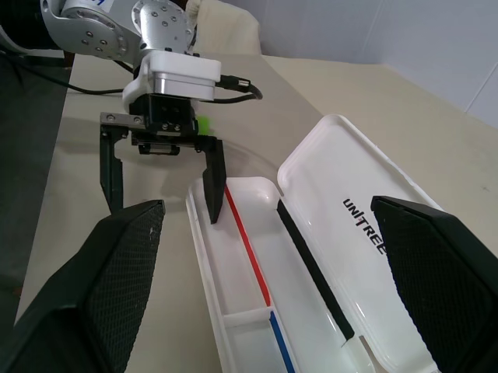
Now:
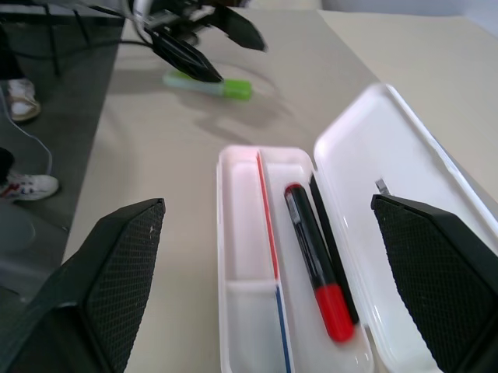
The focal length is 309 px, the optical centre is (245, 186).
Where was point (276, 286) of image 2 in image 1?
[271, 312]
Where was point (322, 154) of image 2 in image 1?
[286, 181]
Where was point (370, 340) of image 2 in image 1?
[368, 350]
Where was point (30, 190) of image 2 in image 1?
out of view
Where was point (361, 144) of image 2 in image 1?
[323, 168]
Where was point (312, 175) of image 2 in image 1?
[279, 200]
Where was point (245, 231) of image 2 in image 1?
[226, 263]
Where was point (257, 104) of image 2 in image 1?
hidden
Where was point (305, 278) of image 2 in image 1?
[294, 301]
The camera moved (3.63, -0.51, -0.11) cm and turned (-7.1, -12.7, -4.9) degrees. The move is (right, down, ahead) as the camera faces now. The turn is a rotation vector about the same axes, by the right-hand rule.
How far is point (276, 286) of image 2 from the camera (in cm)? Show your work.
In image 1: (271, 312)
Lens distortion: small
Without the rotation = (271, 312) rotated by (7.1, 12.7, 4.9) degrees = (330, 278)
Parallax in x = 330 - 276 = 54 px
Pixels from centre = 330 - 245 = 85 px
Depth = (focal length × move right - pixels from centre × move ahead) / parallax = (309 × 3.63 - 85 × (-0.11)) / 54 = (1121.67 - (-9.35)) / 54 = 1131.02 / 54 = 20.9 cm
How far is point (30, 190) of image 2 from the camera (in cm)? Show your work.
In image 1: out of view, so can't triangulate
Depth ≈ 110.8 cm
